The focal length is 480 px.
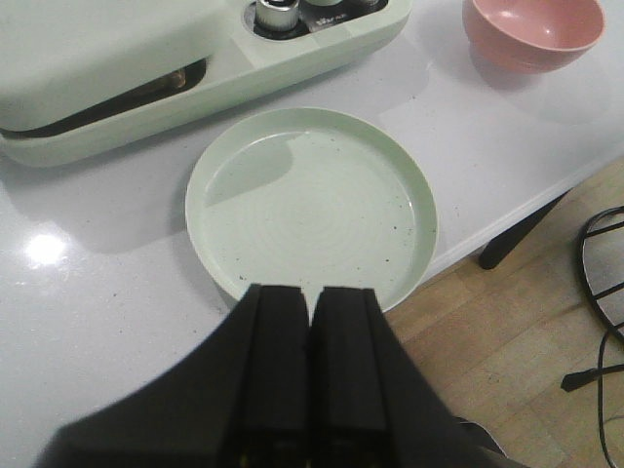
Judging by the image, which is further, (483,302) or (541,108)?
(483,302)

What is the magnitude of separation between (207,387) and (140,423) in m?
0.011

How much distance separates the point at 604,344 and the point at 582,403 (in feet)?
0.556

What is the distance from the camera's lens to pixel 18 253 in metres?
0.322

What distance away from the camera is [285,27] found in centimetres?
37.5

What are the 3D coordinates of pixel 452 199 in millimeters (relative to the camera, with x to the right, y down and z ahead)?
(115, -11, 395)

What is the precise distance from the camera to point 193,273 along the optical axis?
0.332 metres

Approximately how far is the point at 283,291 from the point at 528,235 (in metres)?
1.345

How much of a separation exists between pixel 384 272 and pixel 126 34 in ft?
0.755

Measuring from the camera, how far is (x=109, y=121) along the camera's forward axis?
31.7 cm

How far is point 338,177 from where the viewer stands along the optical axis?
38.5 centimetres

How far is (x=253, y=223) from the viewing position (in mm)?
352

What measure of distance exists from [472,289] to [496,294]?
6.3 centimetres

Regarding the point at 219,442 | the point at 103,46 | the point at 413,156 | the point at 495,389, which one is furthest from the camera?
the point at 495,389

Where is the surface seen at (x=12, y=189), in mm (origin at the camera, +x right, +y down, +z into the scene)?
(-215, -16, 345)

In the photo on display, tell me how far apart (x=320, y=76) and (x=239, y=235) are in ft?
0.599

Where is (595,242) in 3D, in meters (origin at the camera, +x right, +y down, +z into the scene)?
(0.778, 0.083, 1.328)

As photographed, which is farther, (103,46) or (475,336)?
(475,336)

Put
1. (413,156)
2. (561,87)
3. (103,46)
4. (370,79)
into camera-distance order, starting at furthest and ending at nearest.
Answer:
(561,87) → (370,79) → (413,156) → (103,46)

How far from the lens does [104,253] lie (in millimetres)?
331

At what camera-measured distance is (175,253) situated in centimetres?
33.7

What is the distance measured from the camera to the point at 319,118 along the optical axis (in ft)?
1.306

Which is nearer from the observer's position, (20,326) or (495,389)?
(20,326)
